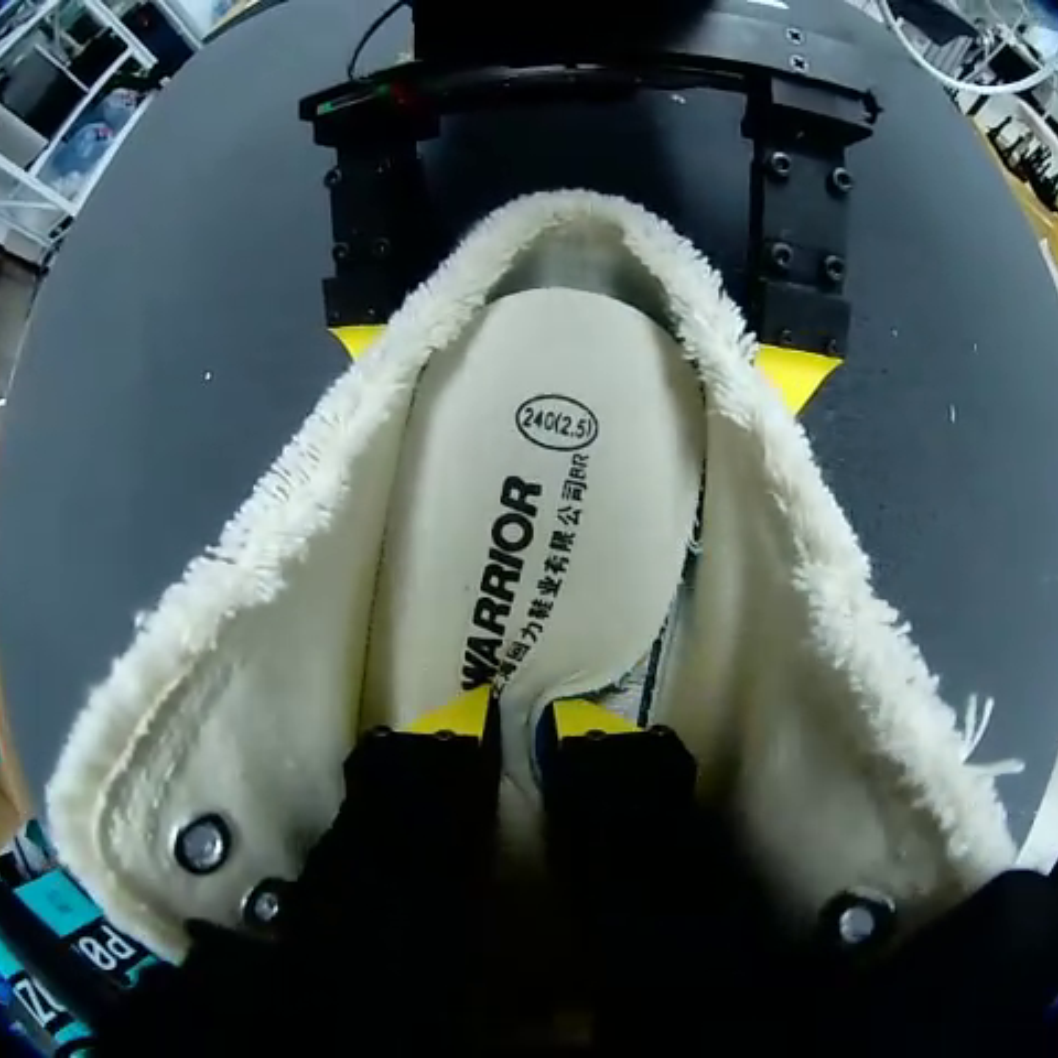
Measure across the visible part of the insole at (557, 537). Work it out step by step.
Physical size ~ 6.4 cm
Edge pixels: (392, 502), (683, 565)
Size in pixels = sqrt((683 - 392)**2 + (565 - 502)**2) = 298 px
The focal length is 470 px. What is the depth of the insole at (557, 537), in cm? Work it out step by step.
Depth = focal length * physical size / size in pixels = 470 * 6.4 / 298 = 10.1 cm
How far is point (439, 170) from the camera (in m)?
0.132
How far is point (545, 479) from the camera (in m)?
0.098
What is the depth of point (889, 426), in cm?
11.0
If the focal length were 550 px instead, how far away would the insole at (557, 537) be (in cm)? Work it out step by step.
Depth = focal length * physical size / size in pixels = 550 * 6.4 / 298 = 11.8 cm
